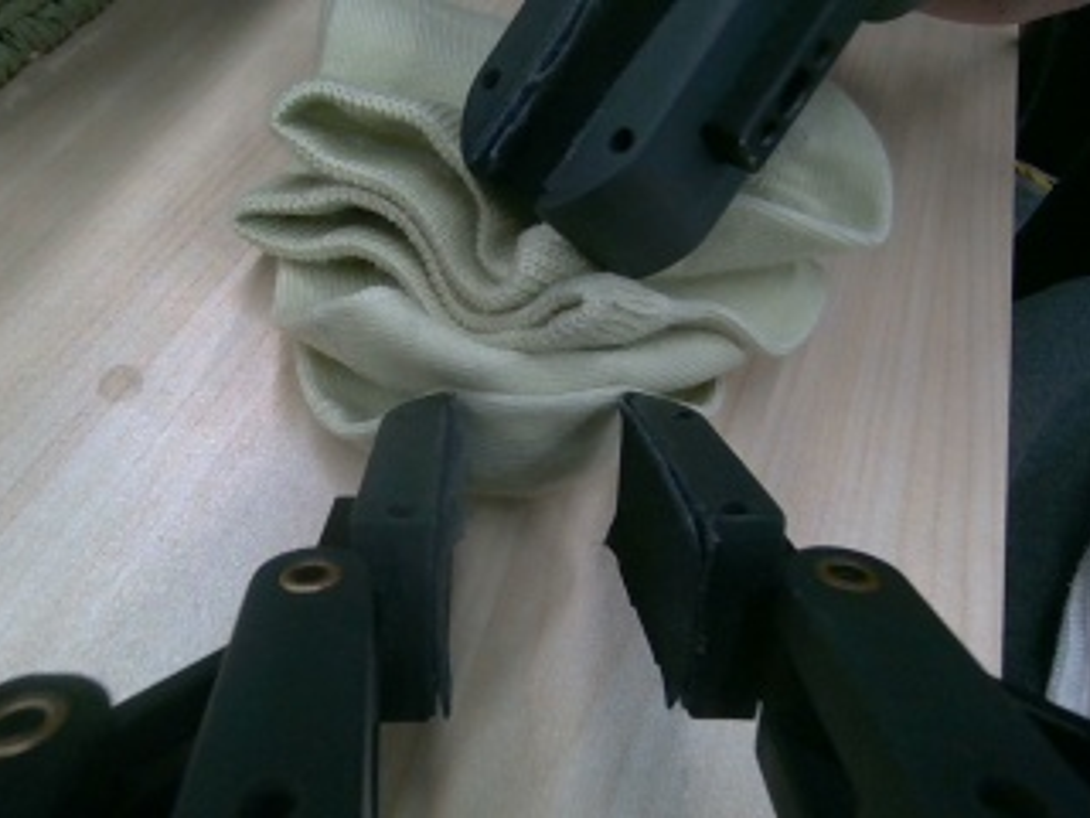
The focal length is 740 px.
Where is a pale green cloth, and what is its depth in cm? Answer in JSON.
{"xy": [437, 298], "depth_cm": 9.6}
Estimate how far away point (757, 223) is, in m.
0.096
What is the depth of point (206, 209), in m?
0.128
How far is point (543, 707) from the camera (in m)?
0.104
